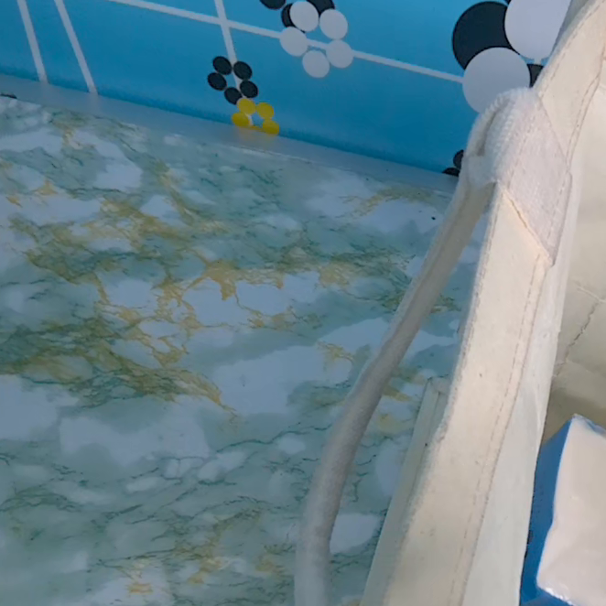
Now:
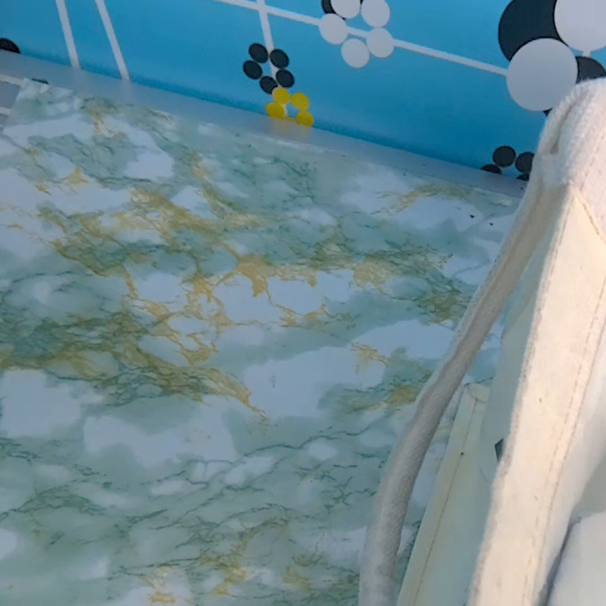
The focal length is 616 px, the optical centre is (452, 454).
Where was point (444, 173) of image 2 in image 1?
[405, 177]
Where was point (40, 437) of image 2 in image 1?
[18, 438]
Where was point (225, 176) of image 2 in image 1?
[192, 184]
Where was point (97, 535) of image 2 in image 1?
[75, 530]
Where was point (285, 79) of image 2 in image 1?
[249, 89]
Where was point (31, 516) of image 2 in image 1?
[11, 514]
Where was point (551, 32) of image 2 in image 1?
[502, 41]
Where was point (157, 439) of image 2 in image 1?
[132, 438]
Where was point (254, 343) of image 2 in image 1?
[223, 345]
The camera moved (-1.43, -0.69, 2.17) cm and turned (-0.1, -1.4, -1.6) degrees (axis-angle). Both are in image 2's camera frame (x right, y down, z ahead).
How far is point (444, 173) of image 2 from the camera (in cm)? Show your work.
In image 1: (405, 177)
Lens distortion: small, but non-square pixels can throw off triangulation
Depth ≈ 51.2 cm
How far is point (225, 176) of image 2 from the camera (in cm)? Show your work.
In image 1: (192, 184)
Lens distortion: small, but non-square pixels can throw off triangulation
Depth ≈ 44.8 cm
